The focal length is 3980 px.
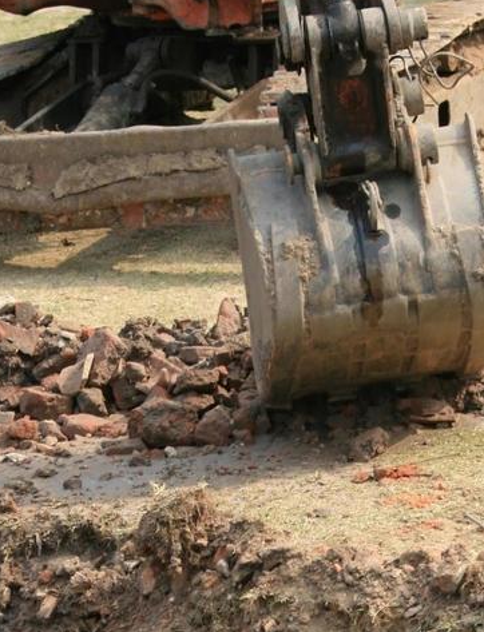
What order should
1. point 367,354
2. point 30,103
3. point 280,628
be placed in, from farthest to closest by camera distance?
point 30,103 > point 367,354 > point 280,628

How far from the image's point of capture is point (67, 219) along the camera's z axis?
19924 mm

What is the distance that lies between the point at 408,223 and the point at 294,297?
476 mm

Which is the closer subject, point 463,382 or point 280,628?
point 280,628

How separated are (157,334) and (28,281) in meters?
4.55

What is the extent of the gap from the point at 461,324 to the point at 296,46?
1.12 meters

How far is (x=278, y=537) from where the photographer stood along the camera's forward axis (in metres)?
11.6

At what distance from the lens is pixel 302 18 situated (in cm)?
1254

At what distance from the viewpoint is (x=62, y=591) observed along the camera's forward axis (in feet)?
39.2

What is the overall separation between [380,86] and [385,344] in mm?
845

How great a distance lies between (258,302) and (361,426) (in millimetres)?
786

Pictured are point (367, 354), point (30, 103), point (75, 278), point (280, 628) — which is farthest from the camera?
point (30, 103)

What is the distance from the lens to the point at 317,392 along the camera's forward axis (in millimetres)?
13457

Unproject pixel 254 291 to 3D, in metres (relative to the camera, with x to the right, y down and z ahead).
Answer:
(0.04, -0.08, 13.00)

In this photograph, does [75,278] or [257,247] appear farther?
[75,278]

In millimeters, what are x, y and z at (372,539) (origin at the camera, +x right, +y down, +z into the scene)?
(386, 661, 11763)

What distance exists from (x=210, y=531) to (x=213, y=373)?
252 centimetres

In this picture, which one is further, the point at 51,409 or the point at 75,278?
the point at 75,278

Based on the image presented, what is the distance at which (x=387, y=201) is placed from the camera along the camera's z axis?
42.1ft

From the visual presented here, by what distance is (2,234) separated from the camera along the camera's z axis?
20785 mm

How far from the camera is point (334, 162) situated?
1275 centimetres

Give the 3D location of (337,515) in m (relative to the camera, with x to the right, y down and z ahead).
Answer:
(0.29, 0.61, 12.22)

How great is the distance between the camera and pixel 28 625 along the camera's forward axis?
12.0m
